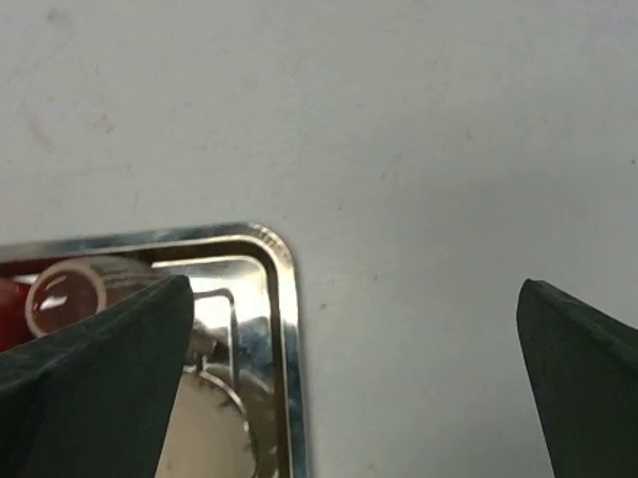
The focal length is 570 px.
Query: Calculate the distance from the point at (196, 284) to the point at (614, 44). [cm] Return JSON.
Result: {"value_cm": 33}
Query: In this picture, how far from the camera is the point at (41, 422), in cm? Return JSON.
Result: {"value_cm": 8}
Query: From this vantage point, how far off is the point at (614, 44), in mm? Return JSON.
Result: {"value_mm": 384}
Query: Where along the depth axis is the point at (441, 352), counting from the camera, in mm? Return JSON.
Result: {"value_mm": 355}
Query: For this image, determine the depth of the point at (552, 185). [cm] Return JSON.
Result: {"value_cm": 37}
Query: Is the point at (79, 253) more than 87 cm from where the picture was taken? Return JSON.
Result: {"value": false}
